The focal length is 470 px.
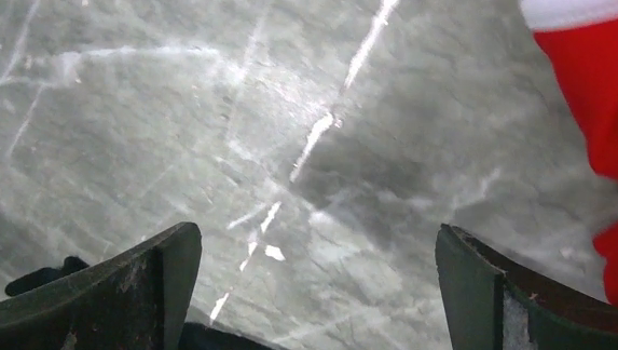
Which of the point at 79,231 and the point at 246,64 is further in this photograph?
the point at 79,231

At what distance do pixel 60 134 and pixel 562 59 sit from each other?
216 millimetres

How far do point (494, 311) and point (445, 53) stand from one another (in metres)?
0.073

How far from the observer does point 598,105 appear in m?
0.096

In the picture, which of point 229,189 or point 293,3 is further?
point 229,189

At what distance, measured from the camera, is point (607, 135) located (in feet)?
0.314

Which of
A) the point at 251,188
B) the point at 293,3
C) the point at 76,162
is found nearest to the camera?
the point at 293,3

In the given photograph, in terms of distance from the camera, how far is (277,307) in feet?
0.649

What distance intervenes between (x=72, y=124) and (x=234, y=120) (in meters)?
0.093

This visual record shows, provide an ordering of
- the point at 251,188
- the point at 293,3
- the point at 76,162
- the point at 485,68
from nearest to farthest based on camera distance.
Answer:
the point at 485,68, the point at 293,3, the point at 251,188, the point at 76,162

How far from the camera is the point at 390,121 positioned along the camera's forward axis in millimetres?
146

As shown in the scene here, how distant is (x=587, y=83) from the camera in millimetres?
96

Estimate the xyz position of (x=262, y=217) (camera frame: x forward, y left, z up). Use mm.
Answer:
(185, 18, -17)

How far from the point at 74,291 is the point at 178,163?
0.107 metres

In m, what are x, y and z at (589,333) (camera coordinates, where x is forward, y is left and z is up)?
(0.058, -0.036, -0.020)

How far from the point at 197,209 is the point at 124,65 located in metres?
0.065

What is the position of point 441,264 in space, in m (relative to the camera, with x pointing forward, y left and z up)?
(0.138, -0.040, -0.027)

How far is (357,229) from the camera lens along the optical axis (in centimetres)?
16.6

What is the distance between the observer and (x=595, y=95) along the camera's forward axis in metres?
0.095

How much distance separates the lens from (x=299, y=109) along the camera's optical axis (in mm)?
161

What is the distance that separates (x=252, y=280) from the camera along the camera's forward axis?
19.9cm

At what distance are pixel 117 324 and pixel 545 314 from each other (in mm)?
81

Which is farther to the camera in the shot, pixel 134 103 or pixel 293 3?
pixel 134 103
